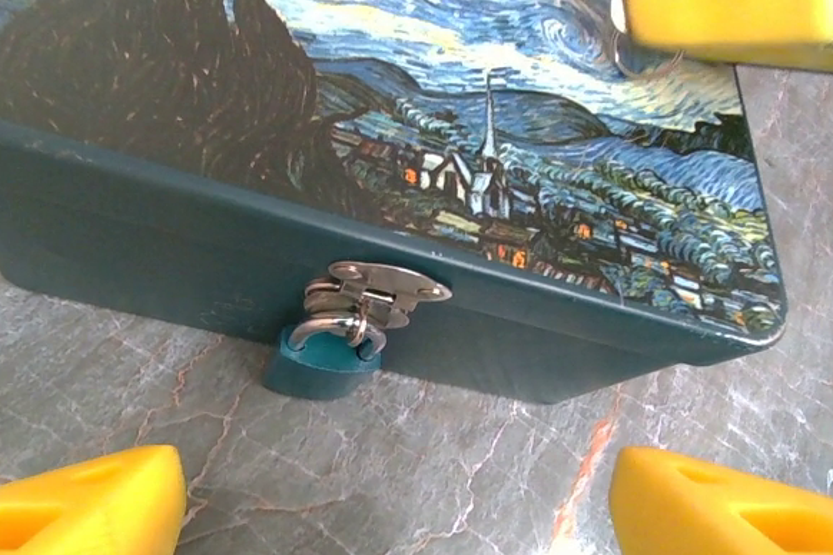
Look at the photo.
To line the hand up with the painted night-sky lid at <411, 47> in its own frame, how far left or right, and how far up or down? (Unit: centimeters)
right by 0.2 centimeters, up by 6.2 centimeters
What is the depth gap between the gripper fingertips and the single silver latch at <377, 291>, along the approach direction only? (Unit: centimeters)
approximately 2.2 centimeters
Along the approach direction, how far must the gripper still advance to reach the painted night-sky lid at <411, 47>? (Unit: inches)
approximately 1.9 inches
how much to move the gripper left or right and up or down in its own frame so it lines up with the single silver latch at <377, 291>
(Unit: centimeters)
left by 0.4 centimeters, up by 2.2 centimeters
